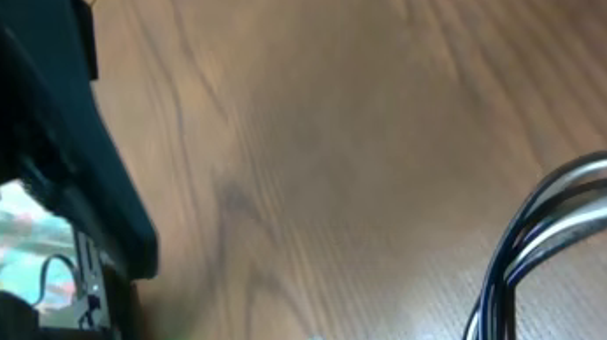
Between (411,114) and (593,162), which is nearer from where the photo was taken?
(593,162)

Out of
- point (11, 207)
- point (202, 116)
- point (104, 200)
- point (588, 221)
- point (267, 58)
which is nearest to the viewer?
point (104, 200)

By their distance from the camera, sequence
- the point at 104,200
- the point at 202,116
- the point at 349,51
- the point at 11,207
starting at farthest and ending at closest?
the point at 11,207 > the point at 202,116 > the point at 349,51 > the point at 104,200

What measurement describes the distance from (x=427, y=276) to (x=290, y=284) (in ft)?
0.387

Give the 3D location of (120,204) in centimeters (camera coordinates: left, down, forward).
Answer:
(3.9, 0.7, 11.9)

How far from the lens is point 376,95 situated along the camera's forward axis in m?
0.417

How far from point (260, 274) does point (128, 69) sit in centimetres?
39.3

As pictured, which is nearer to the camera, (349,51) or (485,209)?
(485,209)

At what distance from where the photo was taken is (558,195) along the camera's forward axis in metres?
0.307

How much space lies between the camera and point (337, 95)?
1.459ft

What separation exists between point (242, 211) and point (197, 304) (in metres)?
0.095

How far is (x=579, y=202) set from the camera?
298 mm

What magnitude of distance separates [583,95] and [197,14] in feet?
1.430

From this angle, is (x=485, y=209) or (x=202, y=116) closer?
(x=485, y=209)

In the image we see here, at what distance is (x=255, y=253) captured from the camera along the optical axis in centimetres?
46.4

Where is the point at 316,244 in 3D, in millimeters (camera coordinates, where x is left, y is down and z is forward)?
(-9, 55, 419)

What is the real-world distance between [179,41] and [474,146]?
15.95 inches

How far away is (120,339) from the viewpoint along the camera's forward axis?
535 mm

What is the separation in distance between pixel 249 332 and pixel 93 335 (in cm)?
18.1

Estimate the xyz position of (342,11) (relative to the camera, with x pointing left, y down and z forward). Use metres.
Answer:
(-0.031, -0.127, 0.465)

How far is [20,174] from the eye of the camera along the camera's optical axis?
0.556 feet

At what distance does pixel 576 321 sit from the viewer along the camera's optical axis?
0.931 feet

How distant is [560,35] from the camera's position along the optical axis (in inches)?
12.99
